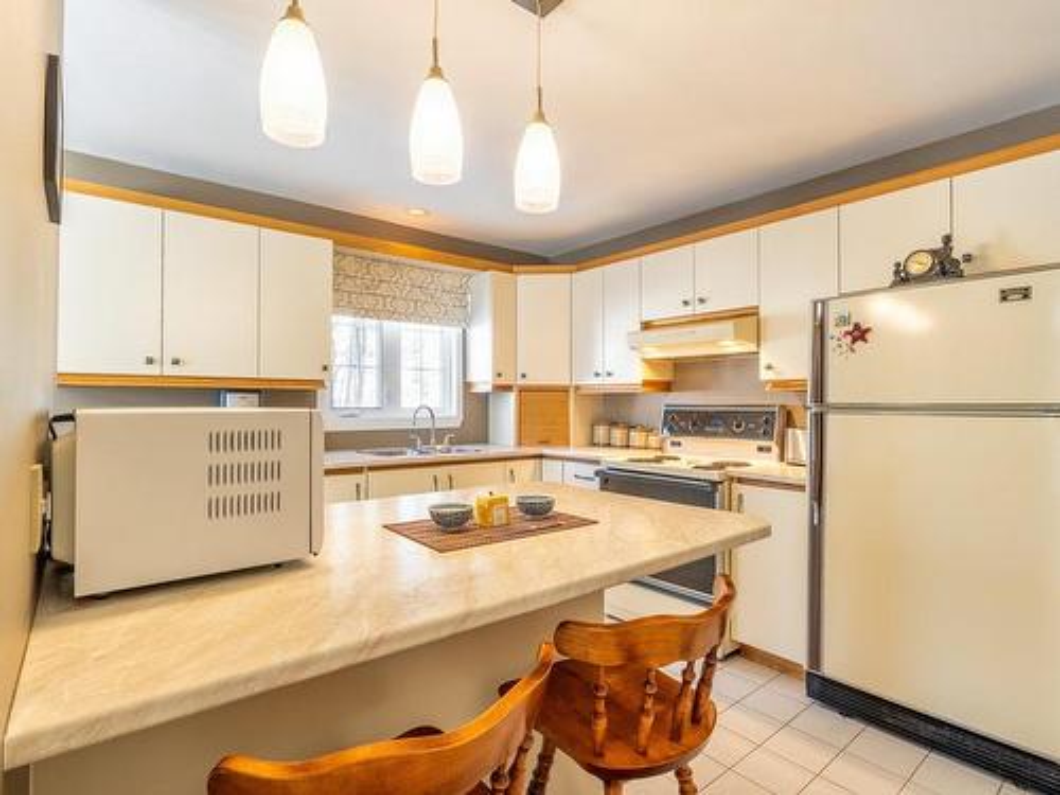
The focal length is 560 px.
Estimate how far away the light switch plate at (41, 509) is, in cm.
77.9
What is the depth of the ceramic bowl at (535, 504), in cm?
149.1
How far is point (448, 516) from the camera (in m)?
1.360
